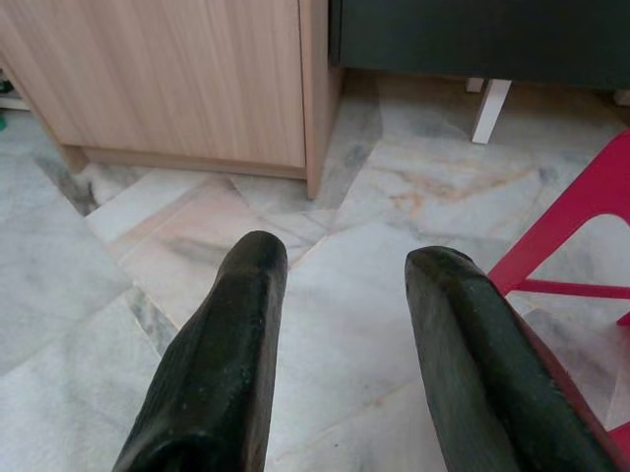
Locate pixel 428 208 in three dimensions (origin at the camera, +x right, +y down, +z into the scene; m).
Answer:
(0.234, -0.060, 0.848)

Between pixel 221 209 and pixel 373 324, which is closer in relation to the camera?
pixel 373 324

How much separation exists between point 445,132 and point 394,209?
1.026 feet

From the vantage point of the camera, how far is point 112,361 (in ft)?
2.113

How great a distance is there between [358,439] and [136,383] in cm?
34.7

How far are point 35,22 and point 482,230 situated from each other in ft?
2.836

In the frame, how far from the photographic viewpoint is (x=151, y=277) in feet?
2.436

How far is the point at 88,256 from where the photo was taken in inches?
30.53

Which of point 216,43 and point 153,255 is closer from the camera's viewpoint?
point 216,43

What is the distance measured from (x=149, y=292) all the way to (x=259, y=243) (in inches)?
27.43

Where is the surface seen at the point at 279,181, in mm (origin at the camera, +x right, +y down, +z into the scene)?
(-86, -125, 903)

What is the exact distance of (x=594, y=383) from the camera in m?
0.621

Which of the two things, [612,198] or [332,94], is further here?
[332,94]

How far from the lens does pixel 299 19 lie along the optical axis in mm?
573

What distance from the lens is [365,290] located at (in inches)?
28.47

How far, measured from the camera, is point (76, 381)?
0.626 metres

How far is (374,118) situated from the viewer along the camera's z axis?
105.1 cm
